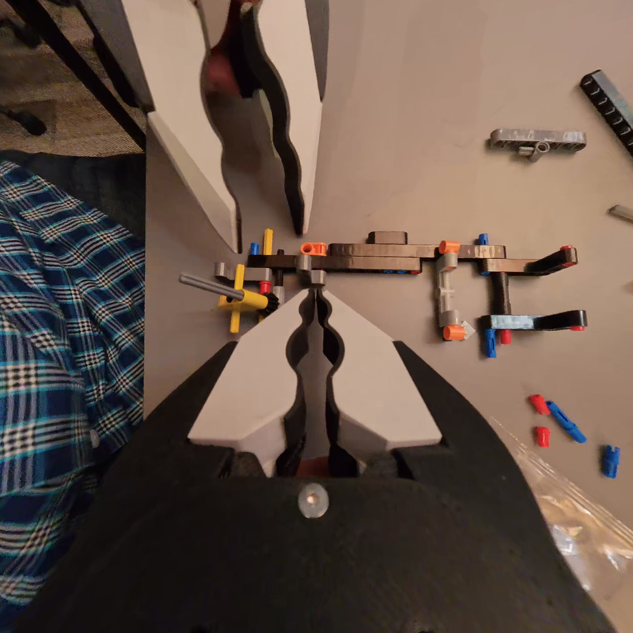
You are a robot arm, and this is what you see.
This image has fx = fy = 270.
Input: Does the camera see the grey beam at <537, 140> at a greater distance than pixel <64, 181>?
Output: No
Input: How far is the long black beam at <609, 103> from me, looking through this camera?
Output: 16 cm
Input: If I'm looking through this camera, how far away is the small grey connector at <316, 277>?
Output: 16 cm
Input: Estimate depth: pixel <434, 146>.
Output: 17 cm
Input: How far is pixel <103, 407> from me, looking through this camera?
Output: 15 cm
